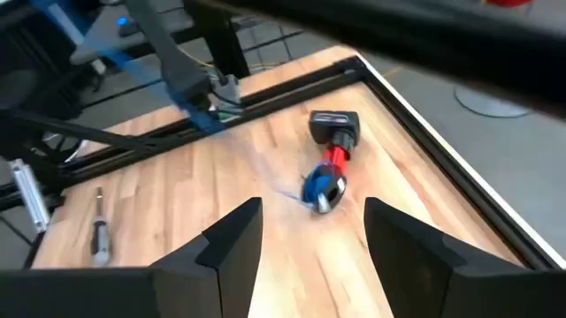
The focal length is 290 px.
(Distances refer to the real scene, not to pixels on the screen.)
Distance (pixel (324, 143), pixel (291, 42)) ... 224.8 cm
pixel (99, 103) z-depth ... 260.2 cm
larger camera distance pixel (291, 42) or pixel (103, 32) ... Pixel (291, 42)
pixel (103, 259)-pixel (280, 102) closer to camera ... Pixel (103, 259)
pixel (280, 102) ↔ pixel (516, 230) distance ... 47.8 cm
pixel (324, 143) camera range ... 54.5 cm
